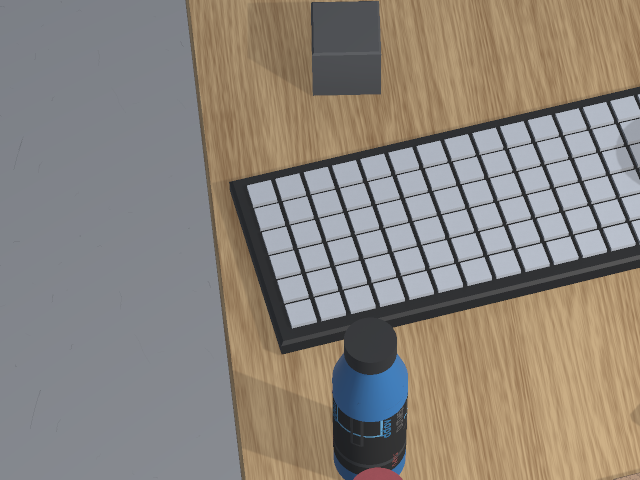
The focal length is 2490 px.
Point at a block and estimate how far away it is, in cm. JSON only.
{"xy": [346, 48], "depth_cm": 162.6}
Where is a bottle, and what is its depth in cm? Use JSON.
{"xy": [369, 401], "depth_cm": 141.4}
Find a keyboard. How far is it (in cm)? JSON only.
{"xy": [446, 220], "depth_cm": 158.3}
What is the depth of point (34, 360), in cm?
262.5
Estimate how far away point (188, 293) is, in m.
2.670
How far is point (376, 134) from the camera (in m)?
1.643
